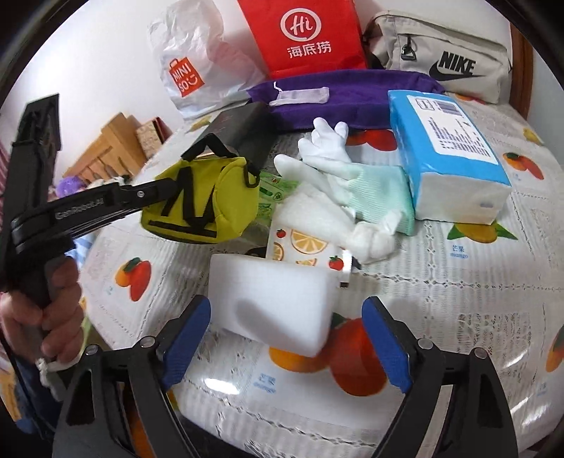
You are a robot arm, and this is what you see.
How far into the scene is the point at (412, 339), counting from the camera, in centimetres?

About 7.1 centimetres.

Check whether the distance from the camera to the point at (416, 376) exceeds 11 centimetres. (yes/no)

no

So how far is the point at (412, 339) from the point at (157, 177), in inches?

It comes to 8.8 inches.

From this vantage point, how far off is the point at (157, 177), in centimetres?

17.1 centimetres or so.

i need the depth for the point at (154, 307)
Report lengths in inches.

Roughly 7.4 inches from the viewpoint.

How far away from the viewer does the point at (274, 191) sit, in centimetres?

I'd estimate 19.0 centimetres.

